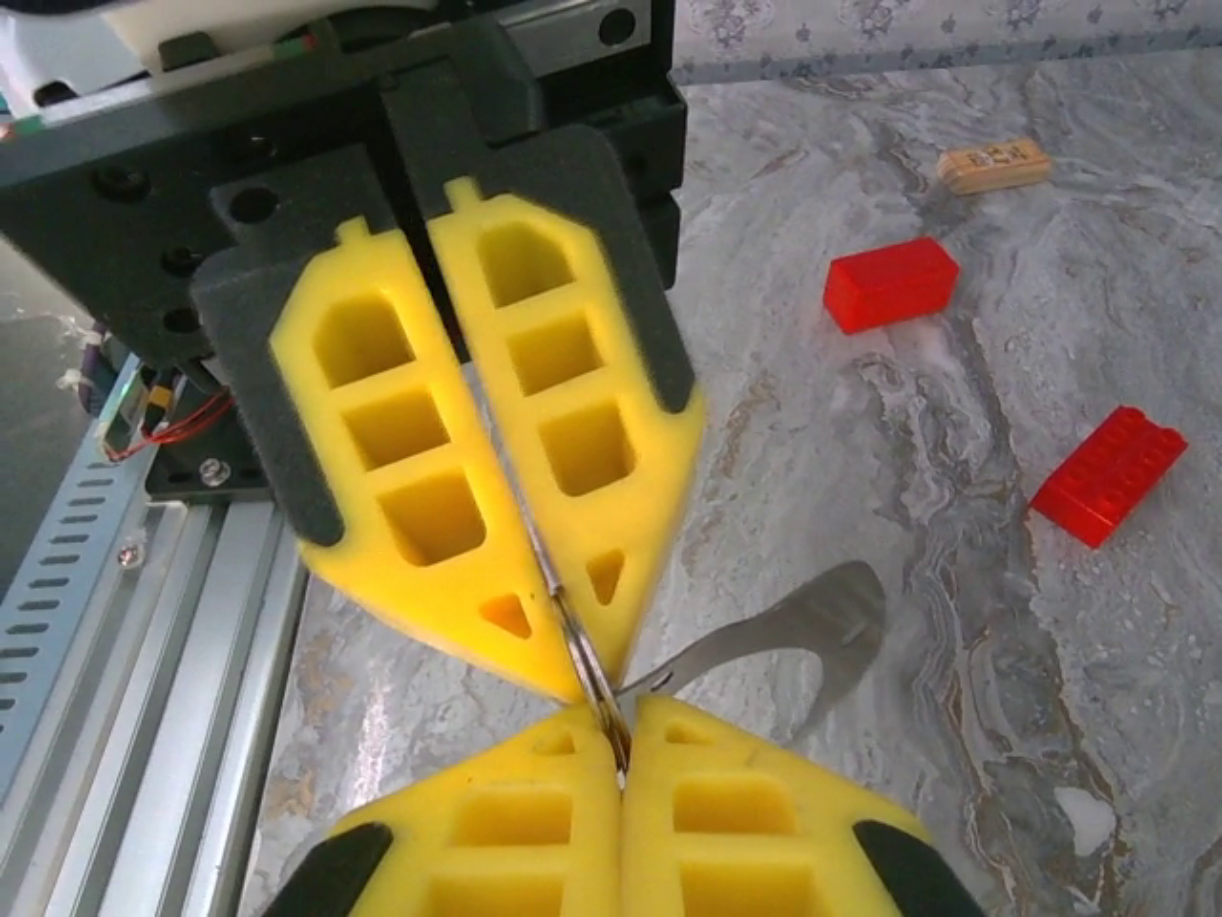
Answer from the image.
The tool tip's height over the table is 189 millimetres.
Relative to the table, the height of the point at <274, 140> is 233 millimetres.
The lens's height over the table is 285 millimetres.
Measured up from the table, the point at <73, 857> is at 0 millimetres.
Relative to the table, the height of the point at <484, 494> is 211 millimetres.
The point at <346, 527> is 212 millimetres above the table.
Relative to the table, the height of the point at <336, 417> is 218 millimetres.
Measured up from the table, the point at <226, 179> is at 230 millimetres.
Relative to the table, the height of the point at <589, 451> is 207 millimetres.
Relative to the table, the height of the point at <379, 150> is 229 millimetres.
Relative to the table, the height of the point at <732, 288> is 0 millimetres.
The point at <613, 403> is 214 millimetres above the table.
